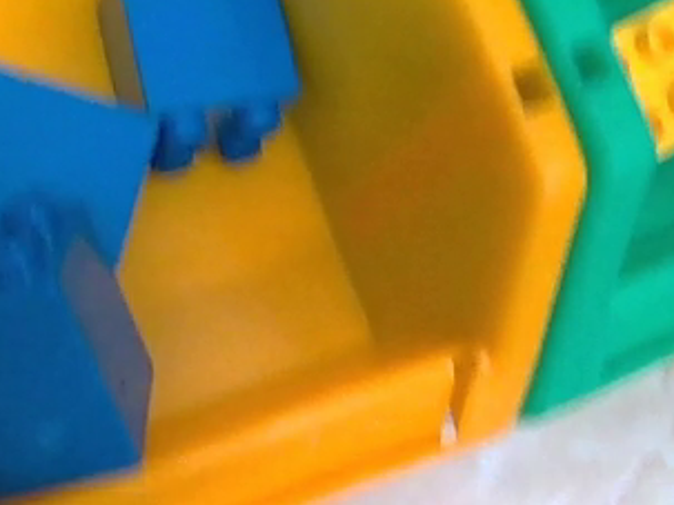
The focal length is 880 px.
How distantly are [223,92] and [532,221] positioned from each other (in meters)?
0.066

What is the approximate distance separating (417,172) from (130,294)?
0.069 metres

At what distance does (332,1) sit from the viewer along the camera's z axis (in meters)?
0.177

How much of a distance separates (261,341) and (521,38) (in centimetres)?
8.8

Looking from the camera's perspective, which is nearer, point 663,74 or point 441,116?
point 441,116

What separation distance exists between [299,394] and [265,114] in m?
0.057

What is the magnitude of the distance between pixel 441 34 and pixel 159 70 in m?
0.055

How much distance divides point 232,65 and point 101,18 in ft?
0.125

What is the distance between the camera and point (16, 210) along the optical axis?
0.481ft

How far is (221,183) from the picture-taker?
0.670 ft

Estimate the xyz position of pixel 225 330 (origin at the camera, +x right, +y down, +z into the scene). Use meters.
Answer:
(-0.025, 0.018, 0.197)

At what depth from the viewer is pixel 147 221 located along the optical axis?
197 mm

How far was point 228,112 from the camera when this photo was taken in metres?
0.178

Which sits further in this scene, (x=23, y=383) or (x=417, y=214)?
(x=417, y=214)

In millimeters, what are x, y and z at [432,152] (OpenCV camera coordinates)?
(17, -17, 162)

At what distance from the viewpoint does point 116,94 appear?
196mm

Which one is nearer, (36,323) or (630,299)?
(36,323)

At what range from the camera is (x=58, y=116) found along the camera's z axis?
0.535ft

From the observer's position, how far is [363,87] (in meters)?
0.177

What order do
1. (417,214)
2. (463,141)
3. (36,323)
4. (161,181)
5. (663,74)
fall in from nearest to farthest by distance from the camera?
(36,323), (463,141), (417,214), (161,181), (663,74)

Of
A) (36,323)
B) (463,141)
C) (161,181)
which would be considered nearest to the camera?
(36,323)

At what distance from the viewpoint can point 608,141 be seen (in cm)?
14.4

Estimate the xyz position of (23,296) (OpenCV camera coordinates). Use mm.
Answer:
(-47, 6, 126)
